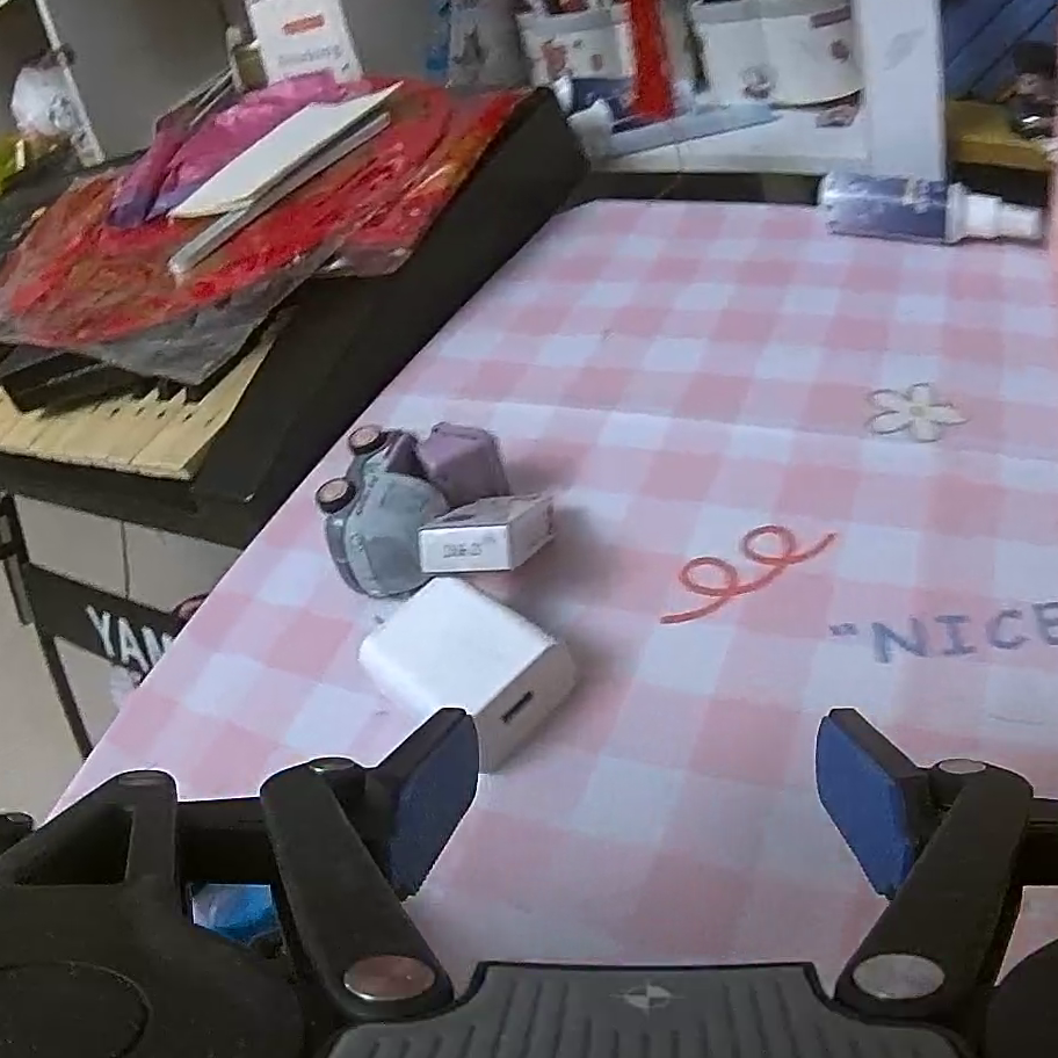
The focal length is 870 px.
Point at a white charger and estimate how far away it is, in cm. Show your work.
Position in the image: (450, 647)
Edge pixels: (399, 610), (542, 722)
Size in the image = sqrt((542 - 399)**2 + (722 - 610)**2) = 182 px
Actual size ~ 5.5 cm
Distance from the camera = focal length * actual size / size in the image = 870 * 5.5 / 182 = 26.3 cm
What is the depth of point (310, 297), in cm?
41.9
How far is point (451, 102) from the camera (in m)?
0.503
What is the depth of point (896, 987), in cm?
5.5
